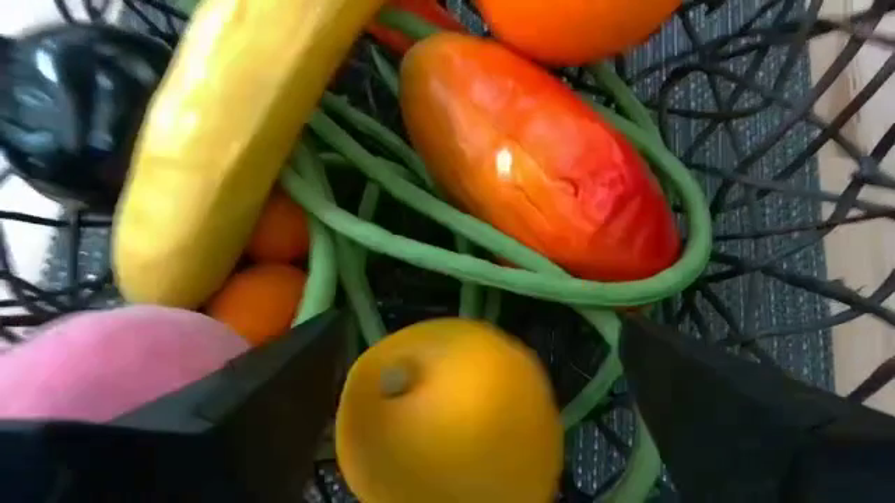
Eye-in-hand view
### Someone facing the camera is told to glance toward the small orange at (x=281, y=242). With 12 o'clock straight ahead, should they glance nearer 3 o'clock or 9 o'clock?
3 o'clock

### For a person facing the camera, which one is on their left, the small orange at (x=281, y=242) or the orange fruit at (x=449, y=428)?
The orange fruit

